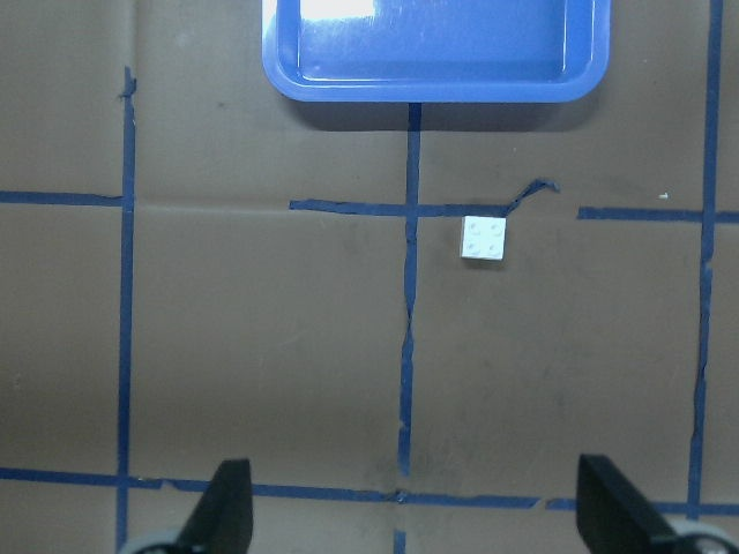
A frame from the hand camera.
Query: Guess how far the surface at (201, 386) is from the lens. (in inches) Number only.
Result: 17.7
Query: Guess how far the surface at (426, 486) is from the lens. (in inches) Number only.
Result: 17.5
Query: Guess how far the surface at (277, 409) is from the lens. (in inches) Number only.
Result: 17.6
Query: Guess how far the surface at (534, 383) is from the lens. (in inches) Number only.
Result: 17.3
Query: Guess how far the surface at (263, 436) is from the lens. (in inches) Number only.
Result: 17.7
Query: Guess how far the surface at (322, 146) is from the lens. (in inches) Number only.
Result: 17.4
